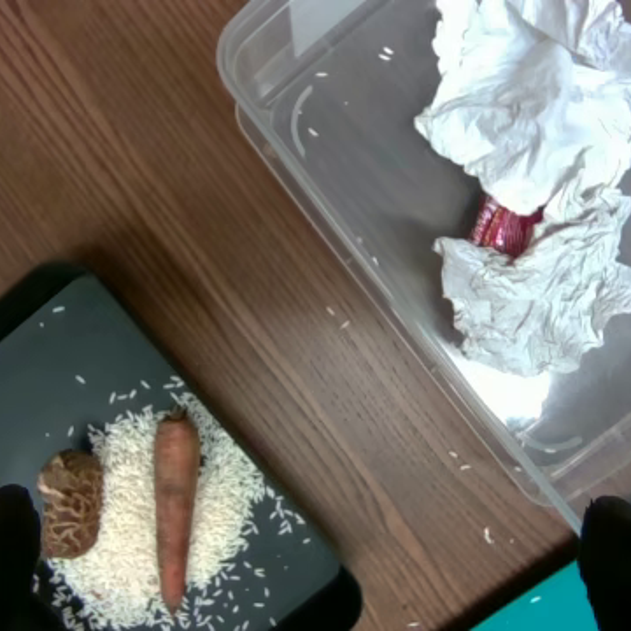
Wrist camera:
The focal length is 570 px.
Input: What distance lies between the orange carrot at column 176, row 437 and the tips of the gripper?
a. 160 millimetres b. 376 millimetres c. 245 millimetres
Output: c
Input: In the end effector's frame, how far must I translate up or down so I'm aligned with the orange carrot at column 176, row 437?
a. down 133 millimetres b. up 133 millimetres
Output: a
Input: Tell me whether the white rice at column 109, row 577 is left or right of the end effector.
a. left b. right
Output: a
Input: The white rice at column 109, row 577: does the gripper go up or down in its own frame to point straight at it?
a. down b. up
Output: a
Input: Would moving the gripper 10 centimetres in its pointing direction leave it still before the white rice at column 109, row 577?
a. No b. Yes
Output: b
